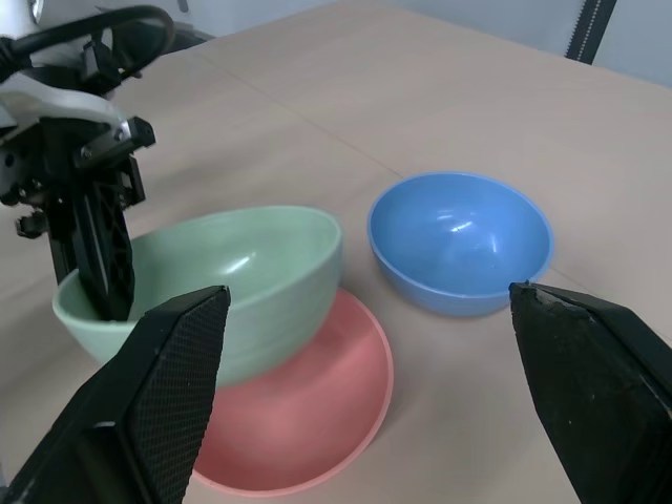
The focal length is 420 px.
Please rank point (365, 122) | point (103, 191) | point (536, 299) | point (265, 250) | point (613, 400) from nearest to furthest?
point (613, 400)
point (536, 299)
point (103, 191)
point (265, 250)
point (365, 122)

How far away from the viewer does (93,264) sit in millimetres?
196

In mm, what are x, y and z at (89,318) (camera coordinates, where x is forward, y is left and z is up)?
(189, 110, -31)

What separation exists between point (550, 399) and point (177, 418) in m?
0.070

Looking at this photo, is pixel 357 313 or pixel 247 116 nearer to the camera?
pixel 357 313

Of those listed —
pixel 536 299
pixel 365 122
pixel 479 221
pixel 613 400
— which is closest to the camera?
pixel 613 400

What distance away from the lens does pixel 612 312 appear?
7.2 centimetres

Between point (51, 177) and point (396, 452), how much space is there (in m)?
0.234

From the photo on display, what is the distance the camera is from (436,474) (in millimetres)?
233

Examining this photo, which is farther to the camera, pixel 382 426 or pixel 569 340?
pixel 382 426

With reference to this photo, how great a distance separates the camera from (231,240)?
27.1 cm

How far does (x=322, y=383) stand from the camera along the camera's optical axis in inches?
10.83

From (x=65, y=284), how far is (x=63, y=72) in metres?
0.103

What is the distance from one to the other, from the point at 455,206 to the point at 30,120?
0.983 feet

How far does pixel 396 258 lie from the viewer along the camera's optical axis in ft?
1.083

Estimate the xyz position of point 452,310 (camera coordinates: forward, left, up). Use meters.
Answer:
(0.285, -0.085, -0.041)

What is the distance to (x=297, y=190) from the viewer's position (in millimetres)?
425

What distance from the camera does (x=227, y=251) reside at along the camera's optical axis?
271mm

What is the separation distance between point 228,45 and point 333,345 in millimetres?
609

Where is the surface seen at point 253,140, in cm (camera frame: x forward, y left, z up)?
(49.6, 9.0, 13.3)

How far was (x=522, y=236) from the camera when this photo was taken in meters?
0.331

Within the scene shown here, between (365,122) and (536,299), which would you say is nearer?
(536,299)
